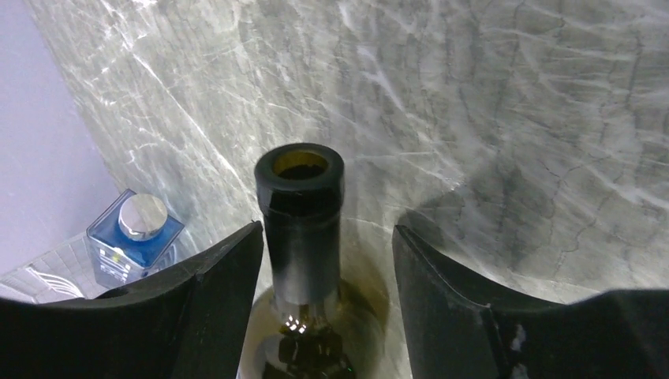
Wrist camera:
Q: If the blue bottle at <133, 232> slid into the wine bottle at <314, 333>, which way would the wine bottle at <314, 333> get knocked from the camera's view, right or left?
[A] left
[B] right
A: B
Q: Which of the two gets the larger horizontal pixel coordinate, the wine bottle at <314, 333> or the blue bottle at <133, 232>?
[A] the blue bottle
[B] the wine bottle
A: B
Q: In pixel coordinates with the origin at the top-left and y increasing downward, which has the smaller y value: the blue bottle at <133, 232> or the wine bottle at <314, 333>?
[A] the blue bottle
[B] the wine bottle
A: A
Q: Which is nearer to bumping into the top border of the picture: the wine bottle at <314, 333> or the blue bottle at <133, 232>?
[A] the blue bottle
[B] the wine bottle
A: A
